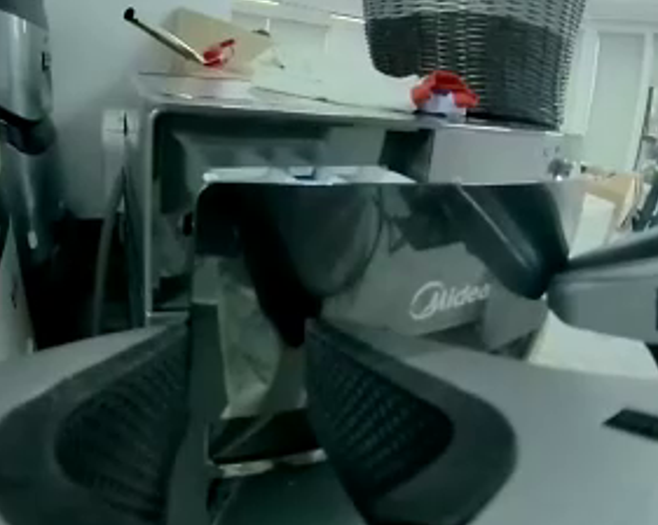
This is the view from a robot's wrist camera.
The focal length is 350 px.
Question: depth of point (558, 59)
Report lengths in centimeters. Return JSON.
Answer: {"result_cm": 43.4}

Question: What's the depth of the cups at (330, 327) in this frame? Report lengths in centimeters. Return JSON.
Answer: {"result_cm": null}

